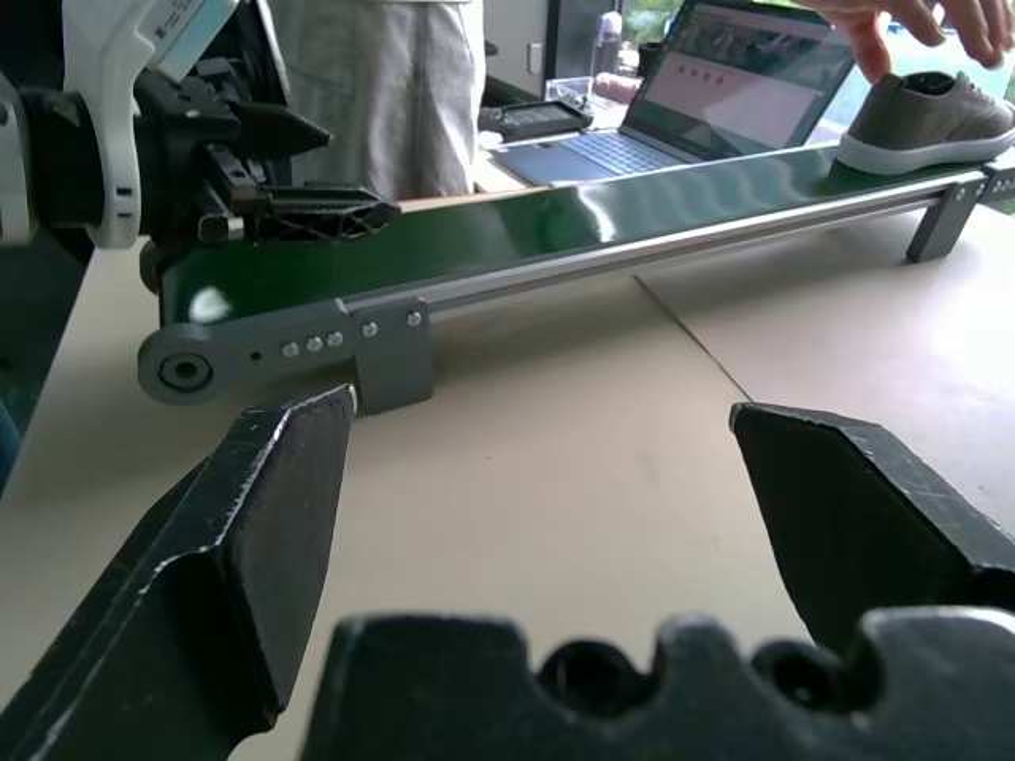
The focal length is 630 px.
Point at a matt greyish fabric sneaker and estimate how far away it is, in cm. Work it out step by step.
Pixel: (926, 119)
Edges: (919, 73), (928, 165)
Apparent span = sqrt((928 - 919)**2 + (165 - 73)**2) = 92 px
Physical span ~ 5.7 cm
Distance from the camera = focal length * physical span / apparent span = 630 * 5.7 / 92 = 39.0 cm
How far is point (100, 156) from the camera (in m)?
0.218
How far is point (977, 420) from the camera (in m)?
0.305
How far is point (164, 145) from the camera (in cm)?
22.9
